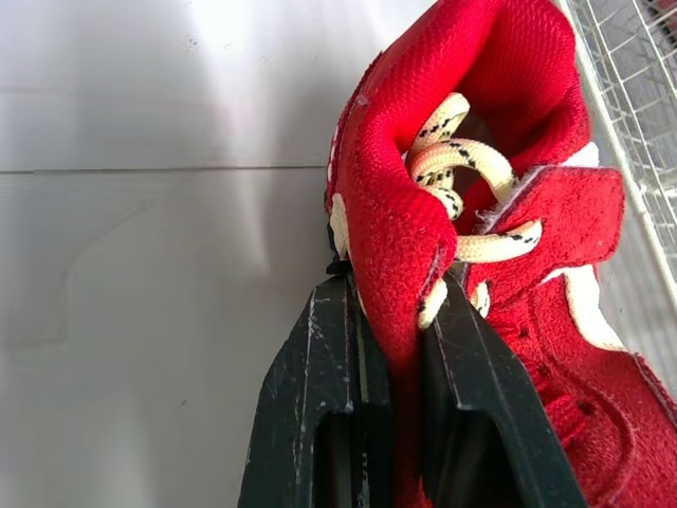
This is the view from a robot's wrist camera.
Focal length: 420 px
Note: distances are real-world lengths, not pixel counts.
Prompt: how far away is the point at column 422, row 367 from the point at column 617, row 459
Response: About 5.7 cm apart.

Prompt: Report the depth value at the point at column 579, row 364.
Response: The depth is 10.2 cm.

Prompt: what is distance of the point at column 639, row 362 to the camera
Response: 11.0 cm from the camera.

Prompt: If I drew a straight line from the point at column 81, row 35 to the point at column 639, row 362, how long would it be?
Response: ~17.3 cm

